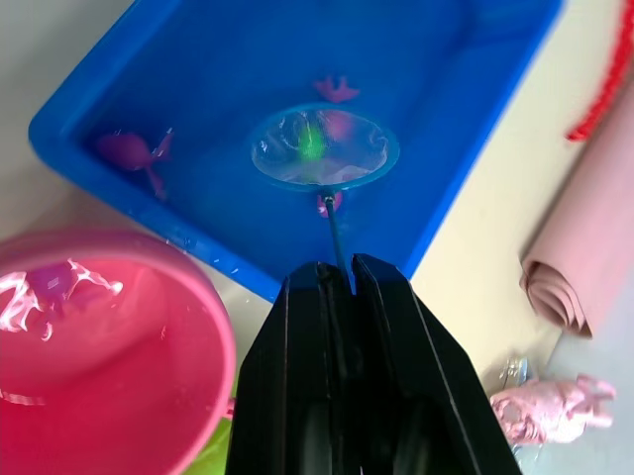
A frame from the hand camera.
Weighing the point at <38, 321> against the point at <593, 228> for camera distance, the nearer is the point at <38, 321>.
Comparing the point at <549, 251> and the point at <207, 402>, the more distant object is the point at <549, 251>.
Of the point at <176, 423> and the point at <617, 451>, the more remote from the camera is the point at <617, 451>.
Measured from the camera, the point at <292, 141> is 0.203 m away.
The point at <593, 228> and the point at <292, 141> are 0.427 m apart.
